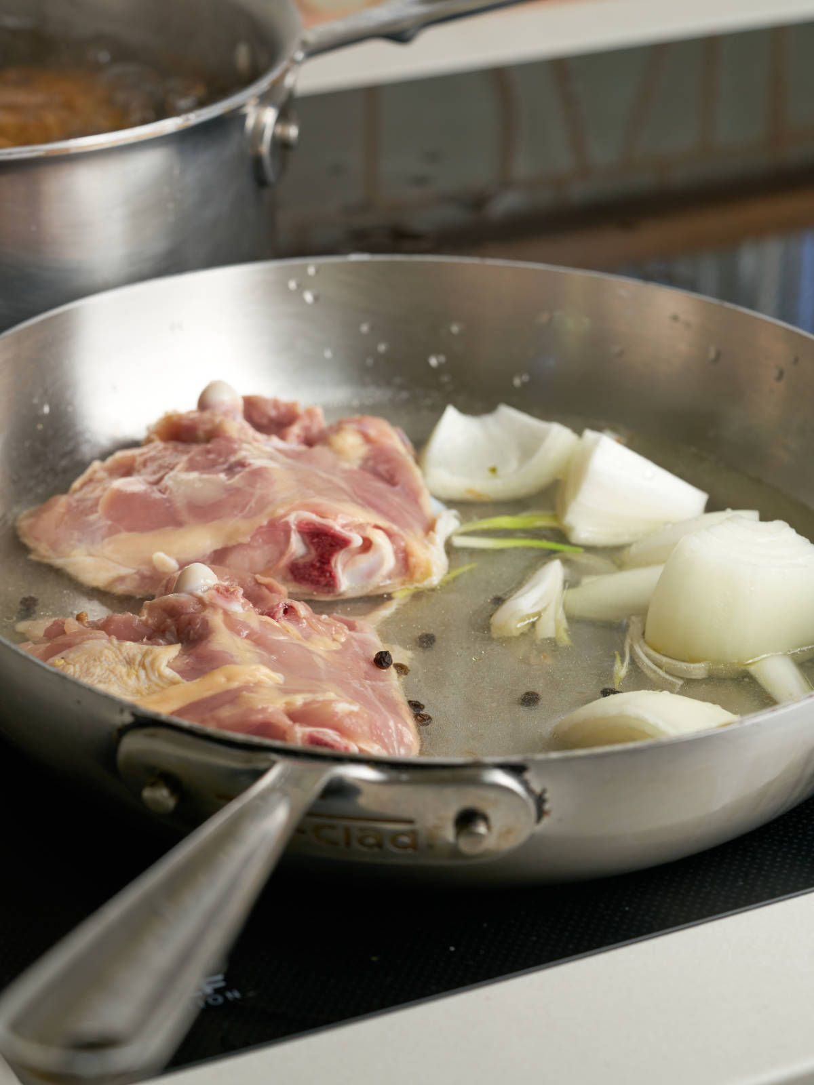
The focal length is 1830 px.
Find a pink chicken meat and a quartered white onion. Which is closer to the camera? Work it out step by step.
Pink chicken meat: pixel (249, 504), depth: about 52.2 cm
Quartered white onion: pixel (638, 719), depth: about 43.9 cm
Comparison: 43.9 < 52.2
Answer: quartered white onion
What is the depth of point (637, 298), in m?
0.593
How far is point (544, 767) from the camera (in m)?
0.382
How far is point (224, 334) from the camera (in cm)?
60.0
